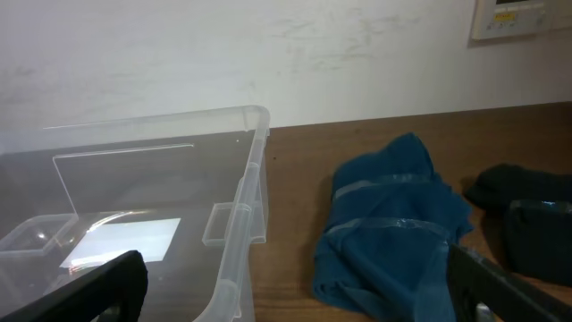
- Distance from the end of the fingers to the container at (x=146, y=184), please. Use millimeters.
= 349
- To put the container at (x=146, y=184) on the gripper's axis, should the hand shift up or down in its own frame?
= down
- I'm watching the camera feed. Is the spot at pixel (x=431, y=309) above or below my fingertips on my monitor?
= below
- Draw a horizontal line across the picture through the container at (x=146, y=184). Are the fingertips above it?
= no
